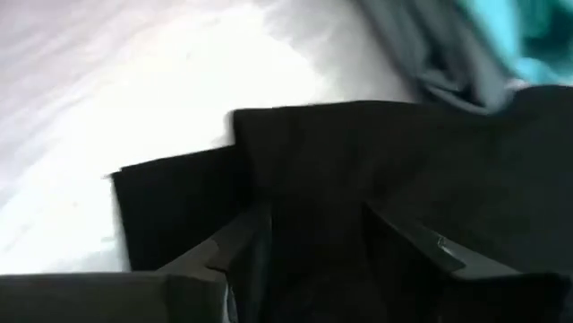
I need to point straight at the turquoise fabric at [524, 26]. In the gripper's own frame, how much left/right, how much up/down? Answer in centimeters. 10.7 right, 7.1 up
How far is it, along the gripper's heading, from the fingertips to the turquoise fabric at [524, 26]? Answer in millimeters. 62
